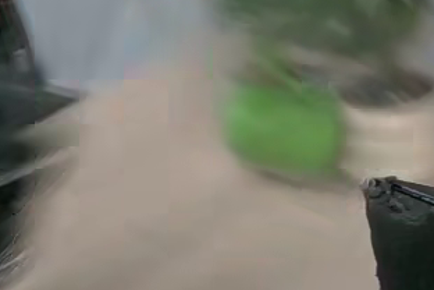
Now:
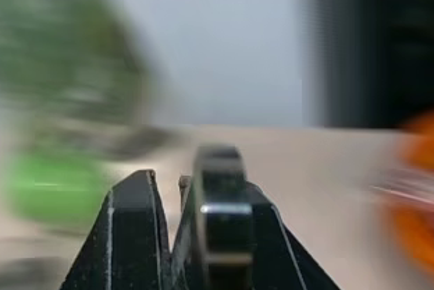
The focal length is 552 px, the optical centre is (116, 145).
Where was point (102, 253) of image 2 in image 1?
on the gripper
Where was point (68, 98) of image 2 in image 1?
[316, 25]
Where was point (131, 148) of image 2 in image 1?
[382, 93]
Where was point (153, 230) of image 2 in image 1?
on the gripper
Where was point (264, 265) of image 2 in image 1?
on the gripper
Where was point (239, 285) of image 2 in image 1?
on the gripper
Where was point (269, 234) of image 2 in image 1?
on the gripper
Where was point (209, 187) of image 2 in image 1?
on the gripper
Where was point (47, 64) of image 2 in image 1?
out of view
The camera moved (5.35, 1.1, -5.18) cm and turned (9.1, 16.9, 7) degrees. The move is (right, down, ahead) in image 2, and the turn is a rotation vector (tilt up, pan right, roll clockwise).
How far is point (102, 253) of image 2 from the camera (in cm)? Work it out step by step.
In image 1: it moves with the camera, so can't triangulate
Depth ~ 7.2 cm
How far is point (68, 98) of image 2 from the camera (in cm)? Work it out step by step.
In image 1: (316, 25)
Lens distortion: small
Without the rotation = (316, 25) rotated by (-9.1, -16.9, -7) degrees = (133, 107)
Shift in x = 133 - 68 = 65 px
Pixels from centre = 133 - 116 = 17 px
Depth = (focal length * move right - pixels from centre * move ahead) / shift = (552 * 5.35 - 17 * (-5.18)) / 65 = (2953.2 - (-88.06)) / 65 = 3041.26 / 65 = 46.8 cm
